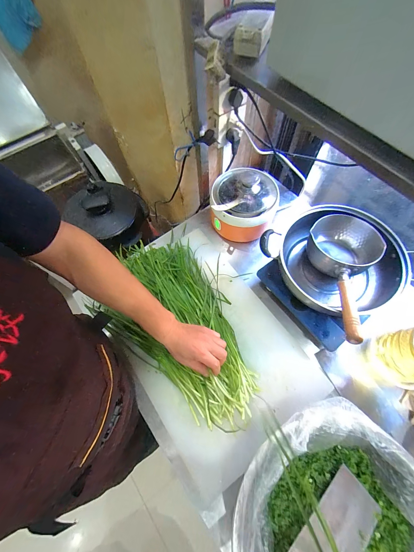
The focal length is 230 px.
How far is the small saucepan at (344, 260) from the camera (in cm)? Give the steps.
Opposite edges: (375, 229), (347, 340)
True size: about 26.2 cm
Size in the image = sqrt((375 - 347)^2 + (340 - 229)^2) = 114 px
Depth = focal length * true size / size in the image = 230 * 26.2 / 114 = 52.9 cm
